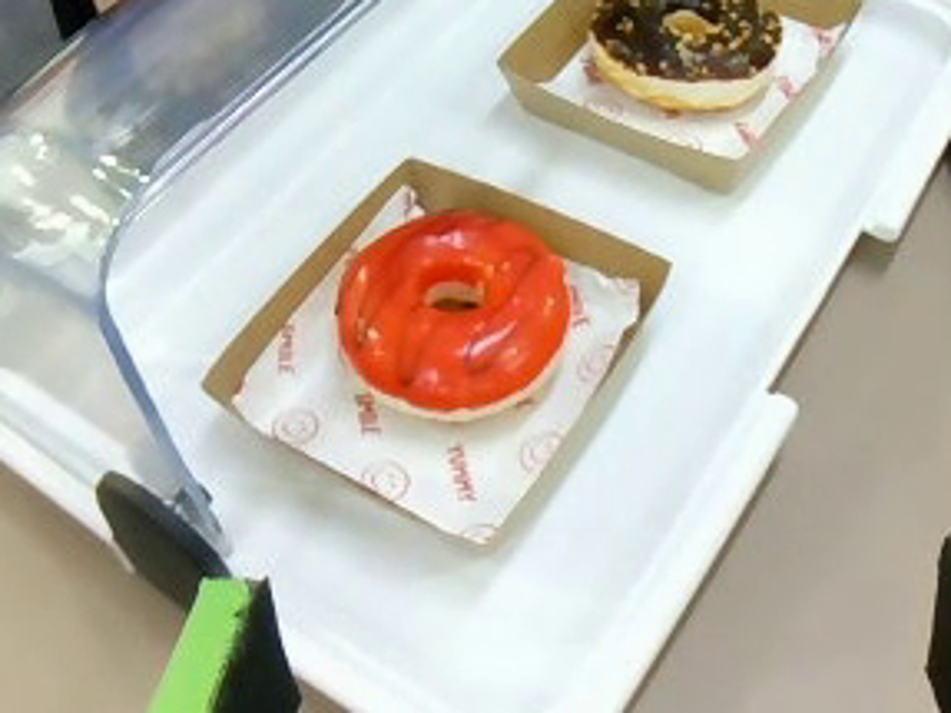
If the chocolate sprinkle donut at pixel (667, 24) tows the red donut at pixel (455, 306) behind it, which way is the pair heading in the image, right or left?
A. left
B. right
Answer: B
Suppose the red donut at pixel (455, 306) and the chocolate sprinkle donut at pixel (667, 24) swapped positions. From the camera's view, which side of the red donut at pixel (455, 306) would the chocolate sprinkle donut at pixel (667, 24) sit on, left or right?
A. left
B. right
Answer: A
